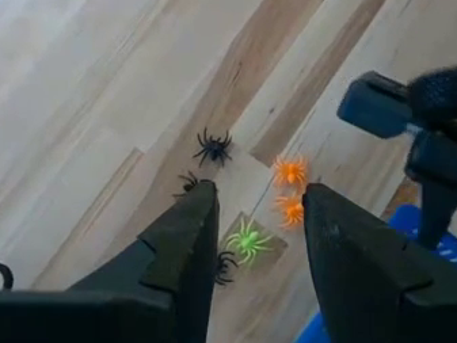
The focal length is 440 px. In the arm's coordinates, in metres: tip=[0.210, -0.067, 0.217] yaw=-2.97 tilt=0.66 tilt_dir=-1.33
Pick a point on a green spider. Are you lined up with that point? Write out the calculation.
Green spider: pixel (250, 240)
Spot straight below the gripper: (257, 248)
Gap right in the image ≈ -0.005 m
Gap up in the image ≈ 0.005 m
Image right, in the arm's axes = (cos(yaw), sin(yaw)) = (cos(-2.97), sin(-2.97)) = (-0.985, -0.171)
Image up, in the arm's axes = (-sin(yaw), cos(yaw)) = (0.171, -0.985)
Move = gap right × image right + gap up × image up = -0.005 × (-0.985, -0.171) + 0.005 × (0.171, -0.985) = (0.006, -0.004) m
Goal = tip + move = (0.210, -0.067) + (0.006, -0.004) = (0.216, -0.071) m
Distance to move = √(0.006² + (-0.004)²) = 0.007 m
Lined up (within 0.02 m)? 0.007 < 0.02, so yes
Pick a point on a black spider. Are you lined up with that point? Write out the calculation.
Black spider: pixel (214, 147)
Spot straight below the gripper: (257, 248)
Gap right in the image ≈ -0.032 m
Gap up in the image ≈ 0.078 m
Image right, in the arm's axes = (cos(yaw), sin(yaw)) = (cos(-2.97), sin(-2.97)) = (-0.985, -0.171)
Image up, in the arm's axes = (-sin(yaw), cos(yaw)) = (0.171, -0.985)
Move = gap right × image right + gap up × image up = -0.032 × (-0.985, -0.171) + 0.078 × (0.171, -0.985) = (0.045, -0.071) m
Goal = tip + move = (0.210, -0.067) + (0.045, -0.071) = (0.255, -0.138) m
Distance to move = √(0.045² + (-0.071)²) = 0.084 m
Lined up (within 0.02 m)? 0.084 ≥ 0.02, so no
